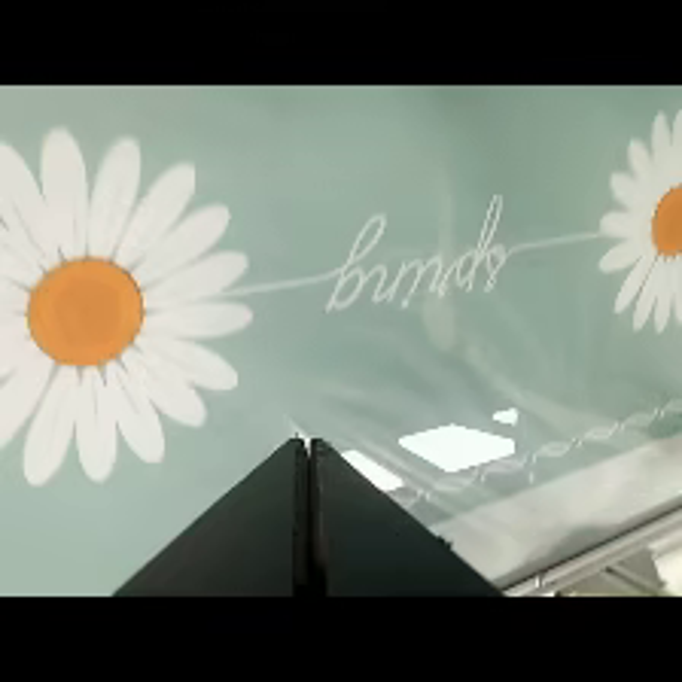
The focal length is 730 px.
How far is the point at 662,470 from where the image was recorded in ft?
1.446

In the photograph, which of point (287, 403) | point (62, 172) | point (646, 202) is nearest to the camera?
point (62, 172)

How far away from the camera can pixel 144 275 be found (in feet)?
0.818

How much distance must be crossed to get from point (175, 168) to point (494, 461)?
0.694 ft

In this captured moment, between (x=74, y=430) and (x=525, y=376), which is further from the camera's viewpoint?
(x=525, y=376)

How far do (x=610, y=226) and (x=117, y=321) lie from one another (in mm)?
251

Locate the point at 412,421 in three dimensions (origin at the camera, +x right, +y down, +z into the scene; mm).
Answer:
(42, 31, 327)

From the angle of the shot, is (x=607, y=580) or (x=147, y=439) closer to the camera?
(x=147, y=439)

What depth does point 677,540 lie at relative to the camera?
1.502 feet

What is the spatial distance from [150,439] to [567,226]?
0.220 metres

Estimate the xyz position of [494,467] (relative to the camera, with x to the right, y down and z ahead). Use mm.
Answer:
(88, 57, 362)

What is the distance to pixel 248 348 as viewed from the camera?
0.905 ft

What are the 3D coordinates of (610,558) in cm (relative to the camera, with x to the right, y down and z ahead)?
(17.0, 12.0, 42.5)

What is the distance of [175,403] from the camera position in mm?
266

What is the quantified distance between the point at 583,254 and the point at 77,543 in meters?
0.265

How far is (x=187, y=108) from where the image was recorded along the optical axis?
24.5cm

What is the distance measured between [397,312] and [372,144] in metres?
0.069

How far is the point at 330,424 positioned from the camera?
0.304 metres

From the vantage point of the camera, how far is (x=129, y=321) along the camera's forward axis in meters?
0.250

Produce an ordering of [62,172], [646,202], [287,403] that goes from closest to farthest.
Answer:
[62,172] < [287,403] < [646,202]

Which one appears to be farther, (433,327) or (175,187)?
(433,327)

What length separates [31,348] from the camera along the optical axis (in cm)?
23.5

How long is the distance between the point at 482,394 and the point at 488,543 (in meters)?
0.084
